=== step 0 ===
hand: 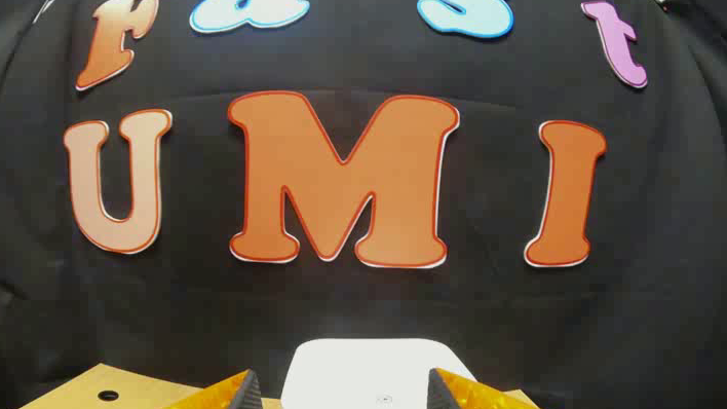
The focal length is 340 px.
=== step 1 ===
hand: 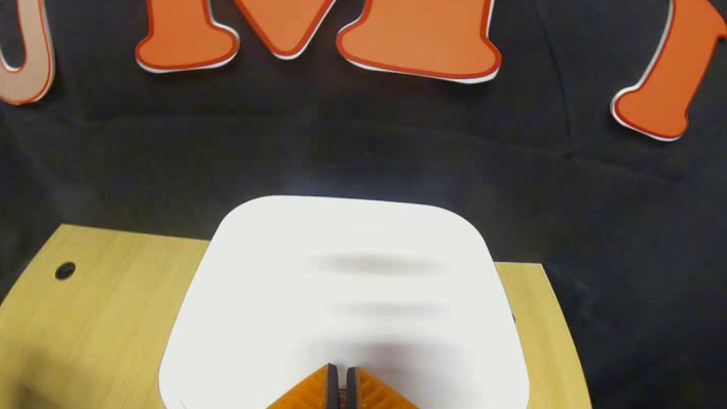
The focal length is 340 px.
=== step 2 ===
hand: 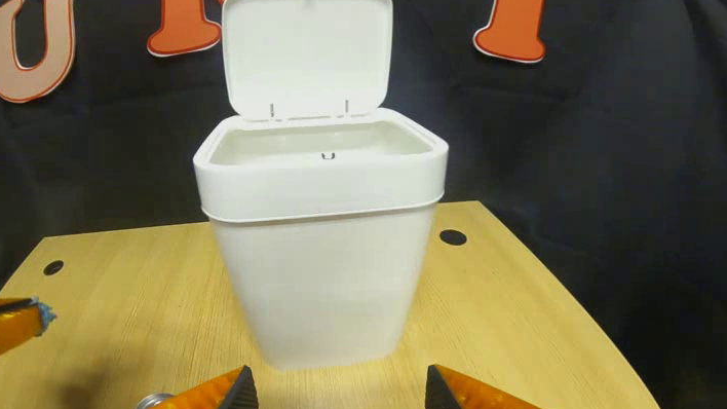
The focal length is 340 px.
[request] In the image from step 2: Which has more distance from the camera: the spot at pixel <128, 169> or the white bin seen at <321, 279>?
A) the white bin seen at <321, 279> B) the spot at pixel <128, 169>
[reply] B
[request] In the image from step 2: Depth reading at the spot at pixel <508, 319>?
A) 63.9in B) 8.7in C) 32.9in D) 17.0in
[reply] D
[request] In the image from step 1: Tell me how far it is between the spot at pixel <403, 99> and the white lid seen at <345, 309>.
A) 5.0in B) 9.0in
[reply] B
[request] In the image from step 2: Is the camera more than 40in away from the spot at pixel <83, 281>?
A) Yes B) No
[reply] B
